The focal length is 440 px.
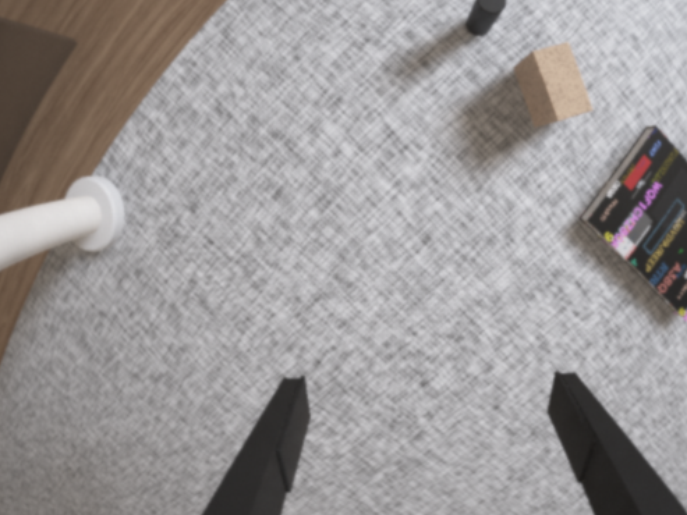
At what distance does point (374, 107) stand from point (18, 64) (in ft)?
4.738

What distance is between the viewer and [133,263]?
1.620ft

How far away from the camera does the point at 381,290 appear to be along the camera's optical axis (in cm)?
45.8

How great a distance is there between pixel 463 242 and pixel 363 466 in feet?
1.010

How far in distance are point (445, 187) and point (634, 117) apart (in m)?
0.228

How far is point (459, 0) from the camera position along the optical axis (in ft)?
1.256

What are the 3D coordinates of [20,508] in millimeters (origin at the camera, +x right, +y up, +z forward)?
(-735, -544, 678)

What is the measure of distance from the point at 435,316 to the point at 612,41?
36.2 centimetres

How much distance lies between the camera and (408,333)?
465mm

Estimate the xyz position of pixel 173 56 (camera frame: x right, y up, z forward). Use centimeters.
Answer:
(-57.7, 64.9, 127.2)

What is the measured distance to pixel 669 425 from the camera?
1.469 ft

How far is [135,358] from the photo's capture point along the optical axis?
52.3 cm

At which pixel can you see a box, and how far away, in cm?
(552, 85), 32.6 cm

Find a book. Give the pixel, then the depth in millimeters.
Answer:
(665, 223), 378 millimeters

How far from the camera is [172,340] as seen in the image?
20.00 inches

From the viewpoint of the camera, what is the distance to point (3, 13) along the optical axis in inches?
52.02

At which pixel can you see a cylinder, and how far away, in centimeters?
[485, 10], 31.6 centimeters
